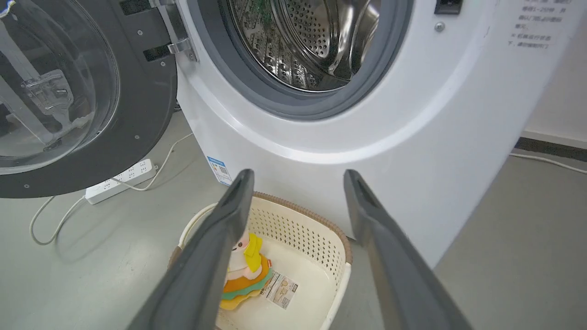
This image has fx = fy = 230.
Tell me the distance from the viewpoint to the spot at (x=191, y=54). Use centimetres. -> About 42.3cm.
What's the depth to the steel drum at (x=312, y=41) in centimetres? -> About 66.5cm.
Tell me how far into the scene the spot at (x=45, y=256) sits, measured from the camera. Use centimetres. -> About 62.7cm.
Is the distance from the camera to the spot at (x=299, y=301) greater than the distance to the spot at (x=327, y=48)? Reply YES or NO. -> NO.
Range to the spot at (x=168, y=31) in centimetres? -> About 38.7cm.
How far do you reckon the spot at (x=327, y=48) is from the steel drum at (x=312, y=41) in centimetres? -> About 5.1cm.
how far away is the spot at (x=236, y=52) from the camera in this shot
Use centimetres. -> About 43.1cm.
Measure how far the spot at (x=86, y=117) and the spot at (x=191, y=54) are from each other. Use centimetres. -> About 21.5cm.
